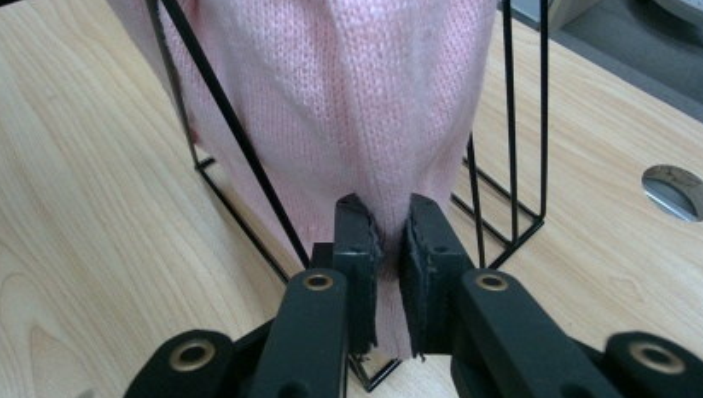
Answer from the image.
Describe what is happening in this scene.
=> A black two-fingered gripper is pinching the lower part of a soft knitted fabric item. The fabric hangs among thin black wire frames above a light wood-grain table. Part of a grey floor can be seen beyond the table's edge.
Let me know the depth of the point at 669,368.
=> 0.052 m.
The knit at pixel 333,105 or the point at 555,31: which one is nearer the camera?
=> The knit at pixel 333,105.
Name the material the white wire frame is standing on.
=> The wire frame is black, and it stands on a wood-grain surface.
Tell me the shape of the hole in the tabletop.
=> The hole is round.
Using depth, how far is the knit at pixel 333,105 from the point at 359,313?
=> 0.045 m.
